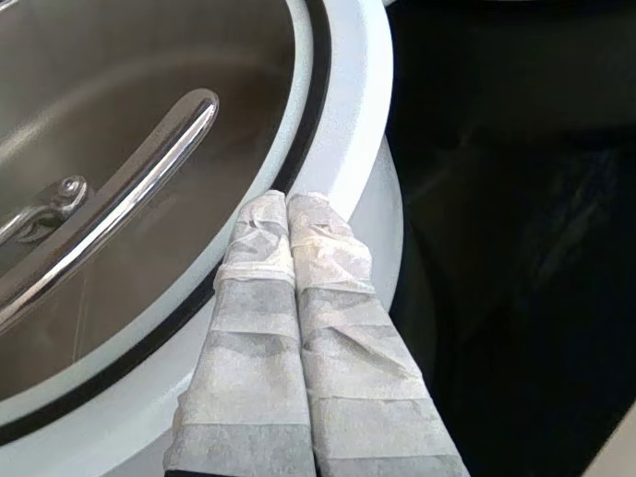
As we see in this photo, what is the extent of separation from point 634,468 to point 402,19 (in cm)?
31.3

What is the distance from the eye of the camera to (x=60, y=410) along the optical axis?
0.560 feet

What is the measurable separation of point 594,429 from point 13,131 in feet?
1.23

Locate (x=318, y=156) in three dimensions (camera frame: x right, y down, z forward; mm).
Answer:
(-1, -27, 199)

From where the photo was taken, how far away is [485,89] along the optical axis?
38.0cm

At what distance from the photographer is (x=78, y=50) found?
37.8 cm

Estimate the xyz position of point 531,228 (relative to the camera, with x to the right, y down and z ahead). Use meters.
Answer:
(0.104, -0.005, 0.316)

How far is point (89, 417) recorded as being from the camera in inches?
6.56

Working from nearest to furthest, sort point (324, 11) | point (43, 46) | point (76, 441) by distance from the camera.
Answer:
point (76, 441), point (324, 11), point (43, 46)

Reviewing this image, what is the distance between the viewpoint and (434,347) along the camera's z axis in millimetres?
291

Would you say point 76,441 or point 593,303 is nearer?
point 76,441

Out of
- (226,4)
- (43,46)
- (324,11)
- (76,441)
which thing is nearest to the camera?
(76,441)

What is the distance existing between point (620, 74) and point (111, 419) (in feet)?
1.09

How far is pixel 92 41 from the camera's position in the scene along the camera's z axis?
0.38 m

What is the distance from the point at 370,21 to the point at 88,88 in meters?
0.23

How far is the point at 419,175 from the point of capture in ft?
1.17

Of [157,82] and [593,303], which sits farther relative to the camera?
[157,82]

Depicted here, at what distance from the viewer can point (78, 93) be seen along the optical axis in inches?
15.44

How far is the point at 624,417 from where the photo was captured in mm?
255

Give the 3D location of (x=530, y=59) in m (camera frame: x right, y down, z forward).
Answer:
(0.127, -0.108, 0.386)

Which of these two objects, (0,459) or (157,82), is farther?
(157,82)

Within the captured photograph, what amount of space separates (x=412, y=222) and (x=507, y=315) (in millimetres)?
73

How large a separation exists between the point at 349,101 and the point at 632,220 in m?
0.17
